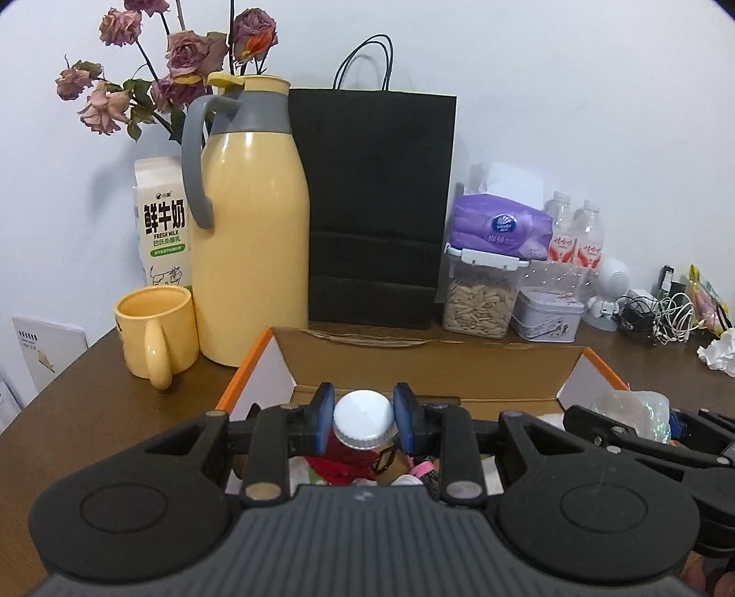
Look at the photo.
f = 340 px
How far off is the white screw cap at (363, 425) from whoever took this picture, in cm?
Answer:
Looks like 13.3 cm.
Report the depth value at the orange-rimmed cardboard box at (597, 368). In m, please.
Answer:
0.283 m.
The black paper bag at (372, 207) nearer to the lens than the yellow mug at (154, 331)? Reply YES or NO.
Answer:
NO
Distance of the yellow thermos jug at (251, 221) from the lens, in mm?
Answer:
Roughly 308 mm from the viewpoint.
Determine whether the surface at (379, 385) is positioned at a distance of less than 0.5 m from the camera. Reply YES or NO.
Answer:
YES
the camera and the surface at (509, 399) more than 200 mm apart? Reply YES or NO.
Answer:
YES
